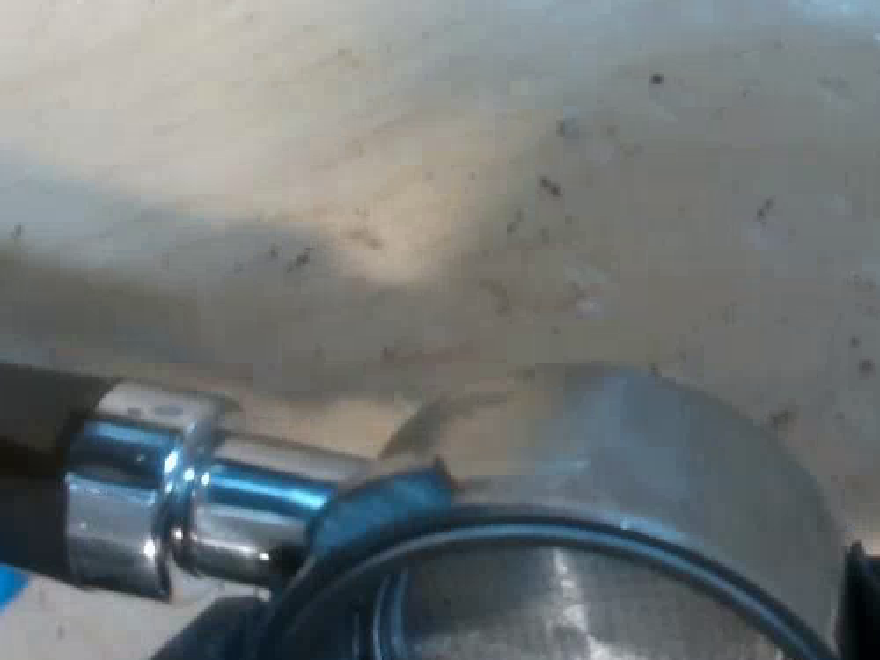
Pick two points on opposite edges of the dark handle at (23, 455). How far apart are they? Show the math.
Real span ~ 2.4 cm
Edges: (1, 563), (42, 370)
Span in the image = sqrt((42 - 1)**2 + (563 - 370)**2) = 197 px
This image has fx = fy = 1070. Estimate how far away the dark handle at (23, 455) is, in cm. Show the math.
Depth = focal length * real span / span in the image = 1070 * 2.4 / 197 = 13.0 cm
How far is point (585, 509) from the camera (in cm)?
9.2
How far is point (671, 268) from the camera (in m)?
0.131
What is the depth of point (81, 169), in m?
0.150
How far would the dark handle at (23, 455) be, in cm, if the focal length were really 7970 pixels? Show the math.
Depth = focal length * real span / span in the image = 7970 * 2.4 / 197 = 97.1 cm
